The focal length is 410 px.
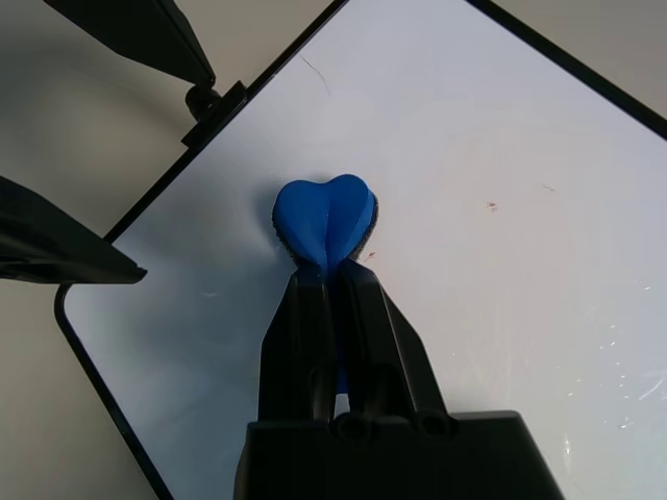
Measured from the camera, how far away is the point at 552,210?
0.165 meters

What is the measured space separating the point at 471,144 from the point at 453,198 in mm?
25

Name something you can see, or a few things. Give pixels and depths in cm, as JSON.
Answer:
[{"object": "blue eraser", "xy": [324, 215], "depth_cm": 14.1}]

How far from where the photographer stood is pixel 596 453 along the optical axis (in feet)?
0.488

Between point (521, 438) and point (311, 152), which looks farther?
point (311, 152)

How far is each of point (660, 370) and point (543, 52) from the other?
0.444ft

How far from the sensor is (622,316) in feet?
0.507

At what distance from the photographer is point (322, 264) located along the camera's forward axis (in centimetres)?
12.7

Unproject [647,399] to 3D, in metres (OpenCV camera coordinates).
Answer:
(0.117, 0.055, 0.149)

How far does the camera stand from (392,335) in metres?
0.094

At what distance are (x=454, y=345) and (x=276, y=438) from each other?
11.5 centimetres

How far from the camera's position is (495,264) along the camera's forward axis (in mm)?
166

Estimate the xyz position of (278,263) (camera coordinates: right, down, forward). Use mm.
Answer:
(-21, 6, 180)

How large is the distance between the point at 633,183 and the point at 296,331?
15.4 centimetres

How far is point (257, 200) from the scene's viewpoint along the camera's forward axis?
18.5 centimetres

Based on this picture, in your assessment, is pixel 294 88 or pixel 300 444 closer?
pixel 300 444

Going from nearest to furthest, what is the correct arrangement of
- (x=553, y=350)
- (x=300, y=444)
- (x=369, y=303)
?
(x=300, y=444), (x=369, y=303), (x=553, y=350)

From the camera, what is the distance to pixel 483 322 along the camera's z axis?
0.534 ft
